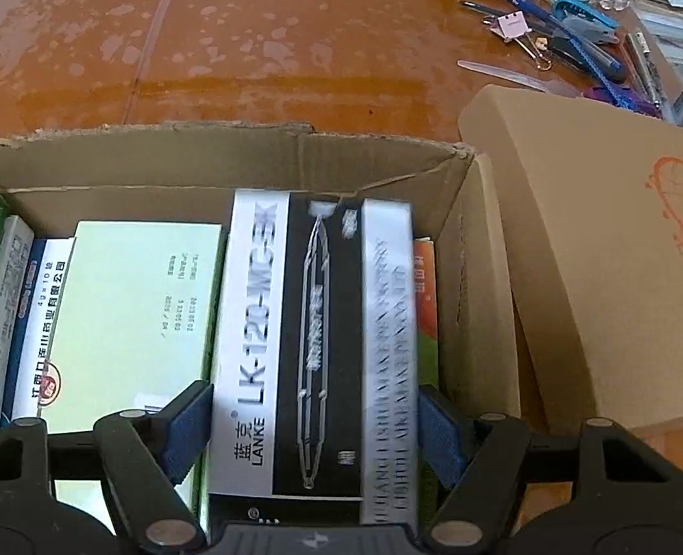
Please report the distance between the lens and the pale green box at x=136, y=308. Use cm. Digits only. 18.2
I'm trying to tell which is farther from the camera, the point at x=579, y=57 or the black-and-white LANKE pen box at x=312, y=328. point at x=579, y=57
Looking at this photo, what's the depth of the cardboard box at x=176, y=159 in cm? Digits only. 17.1
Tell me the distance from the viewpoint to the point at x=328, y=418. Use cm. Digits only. 15.2
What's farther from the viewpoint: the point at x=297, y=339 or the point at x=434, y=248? point at x=434, y=248
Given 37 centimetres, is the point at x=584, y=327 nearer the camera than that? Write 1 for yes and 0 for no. 1
